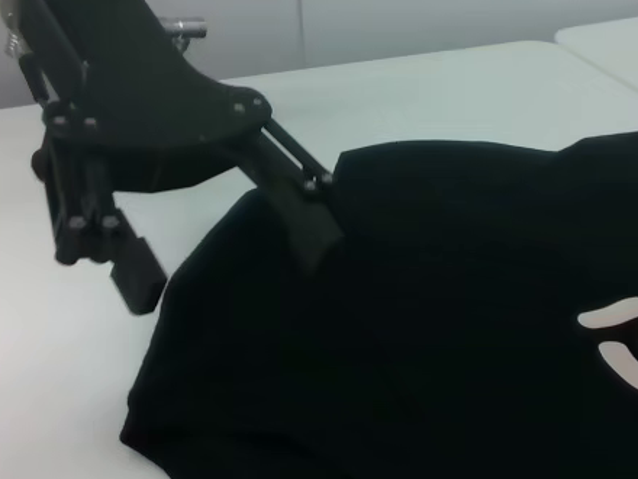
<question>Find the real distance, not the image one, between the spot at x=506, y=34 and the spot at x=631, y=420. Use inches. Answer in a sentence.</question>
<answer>The actual distance between the spot at x=506, y=34 and the spot at x=631, y=420 is close to 20.9 in.</answer>
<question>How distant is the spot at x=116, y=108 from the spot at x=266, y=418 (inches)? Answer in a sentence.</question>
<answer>The spot at x=116, y=108 lies at a distance from the spot at x=266, y=418 of about 5.5 in.</answer>
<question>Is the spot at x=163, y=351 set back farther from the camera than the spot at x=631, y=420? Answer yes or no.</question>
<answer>Yes</answer>
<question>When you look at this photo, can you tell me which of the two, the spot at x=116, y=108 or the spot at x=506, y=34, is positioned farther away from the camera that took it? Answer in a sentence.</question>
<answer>Of the pair the spot at x=116, y=108 and the spot at x=506, y=34, the one farther out is the spot at x=506, y=34.</answer>
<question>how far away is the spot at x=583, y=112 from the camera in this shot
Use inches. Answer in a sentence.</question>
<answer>The estimated depth of the spot at x=583, y=112 from the camera is 24.3 in.</answer>
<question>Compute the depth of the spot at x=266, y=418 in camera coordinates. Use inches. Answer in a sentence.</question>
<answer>The distance from the camera to the spot at x=266, y=418 is 14.3 in.</answer>
